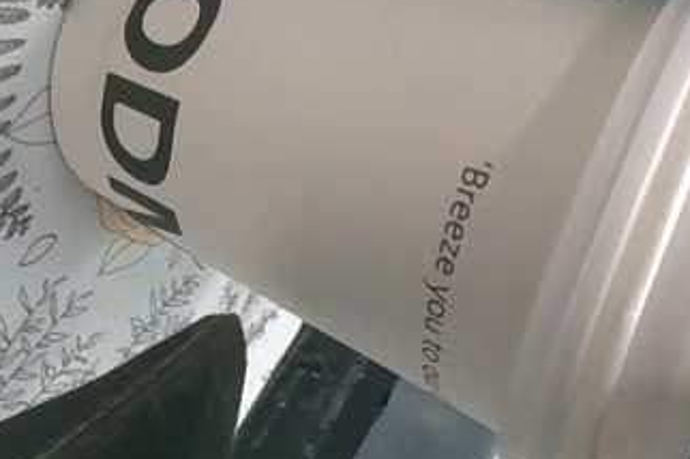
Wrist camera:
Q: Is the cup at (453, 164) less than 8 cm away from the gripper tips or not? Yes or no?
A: Yes.
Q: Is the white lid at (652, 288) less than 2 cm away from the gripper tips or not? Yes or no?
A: No.
